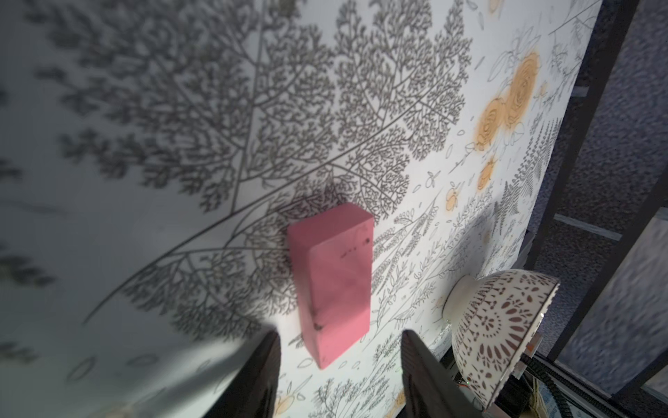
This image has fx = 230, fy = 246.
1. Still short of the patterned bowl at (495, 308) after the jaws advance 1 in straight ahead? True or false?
true
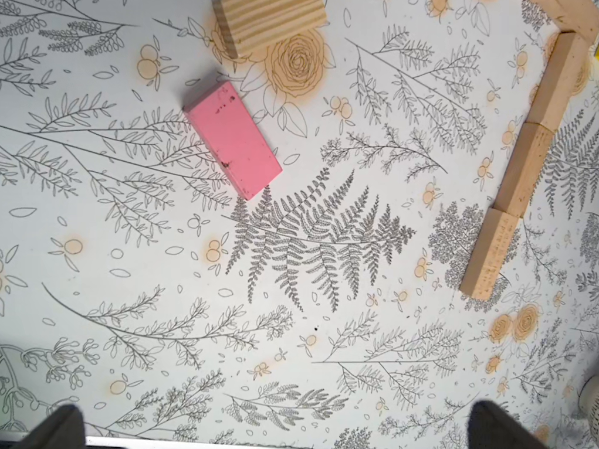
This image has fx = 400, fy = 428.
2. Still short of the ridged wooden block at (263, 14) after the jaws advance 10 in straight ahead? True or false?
false
